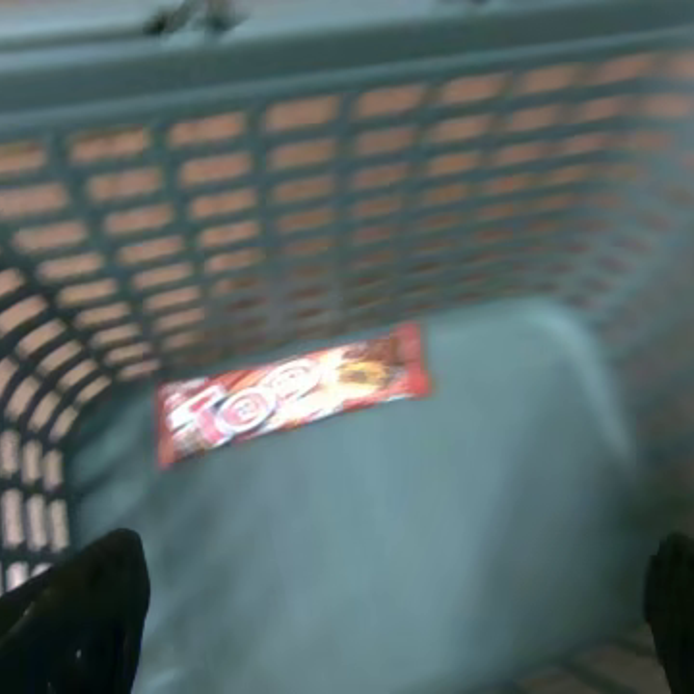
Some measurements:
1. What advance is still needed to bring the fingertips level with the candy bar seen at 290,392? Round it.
Roughly 27 cm.
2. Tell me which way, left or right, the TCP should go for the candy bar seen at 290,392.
Left.
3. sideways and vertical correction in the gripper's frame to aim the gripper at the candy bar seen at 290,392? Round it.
Left: 7 cm; down: 13 cm.
